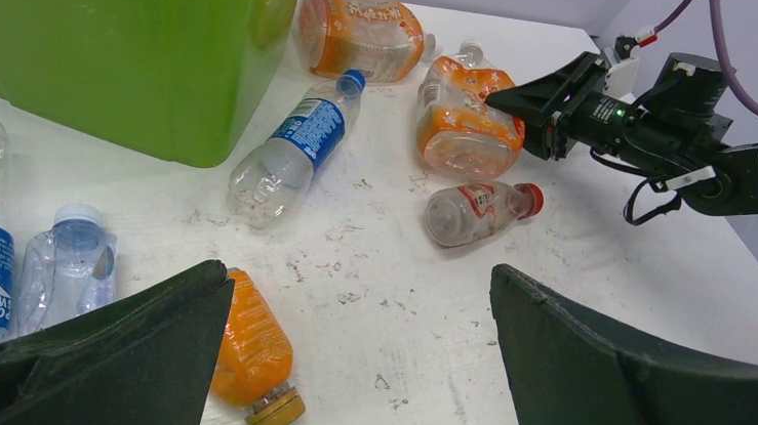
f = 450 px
Input: To get to the small orange bottle at column 255, row 353, what vertical direction in the photo does the lime-green bin at column 129, row 51 need to move in?
Output: Down
Input: In this view, is the lime-green bin at column 129, row 51 located to the right of the fingertips? Yes or no?
Output: No
Input: The lime-green bin at column 129, row 51 stays put; if you carried the small orange bottle at column 255, row 353 there, would you move it right or left across the image?
Output: Left
Input: Is advancing the gripper 20 mm enough to take its fingertips past the small orange bottle at column 255, row 353? Yes or no?
Output: No
